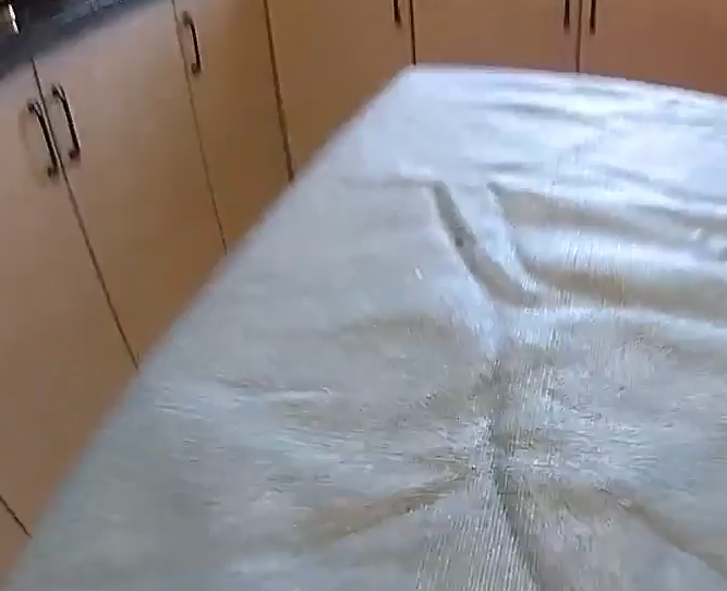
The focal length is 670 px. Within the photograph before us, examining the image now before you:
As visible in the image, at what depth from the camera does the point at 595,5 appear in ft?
4.064

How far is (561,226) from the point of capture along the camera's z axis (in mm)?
225

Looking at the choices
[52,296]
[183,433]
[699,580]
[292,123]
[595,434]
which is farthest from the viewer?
[292,123]

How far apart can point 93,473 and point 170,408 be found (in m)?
0.030

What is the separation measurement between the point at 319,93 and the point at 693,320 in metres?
1.486

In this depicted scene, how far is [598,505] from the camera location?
0.459ft

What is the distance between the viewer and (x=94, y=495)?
17.1 cm

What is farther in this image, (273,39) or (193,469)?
(273,39)

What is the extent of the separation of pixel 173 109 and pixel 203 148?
12.8 cm

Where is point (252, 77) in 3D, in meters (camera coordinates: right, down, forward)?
(-0.267, -0.506, 1.486)

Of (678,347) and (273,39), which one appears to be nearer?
(678,347)

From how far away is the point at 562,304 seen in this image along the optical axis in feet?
0.638

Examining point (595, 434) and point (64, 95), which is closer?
point (595, 434)

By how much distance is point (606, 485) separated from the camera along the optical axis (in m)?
0.143

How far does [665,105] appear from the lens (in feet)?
0.967

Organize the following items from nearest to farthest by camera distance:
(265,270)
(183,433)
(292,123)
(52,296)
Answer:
1. (183,433)
2. (265,270)
3. (52,296)
4. (292,123)

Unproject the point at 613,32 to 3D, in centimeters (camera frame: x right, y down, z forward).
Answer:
(48.8, -57.1, 125.9)

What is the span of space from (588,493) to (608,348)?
0.049 meters

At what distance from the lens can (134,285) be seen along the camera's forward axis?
1141 mm

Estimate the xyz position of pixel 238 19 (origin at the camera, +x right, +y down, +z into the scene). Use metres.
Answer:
(-0.296, -0.623, 1.400)

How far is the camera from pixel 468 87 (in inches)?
13.12

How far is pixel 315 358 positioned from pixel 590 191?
0.122 metres

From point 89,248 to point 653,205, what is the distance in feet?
3.165
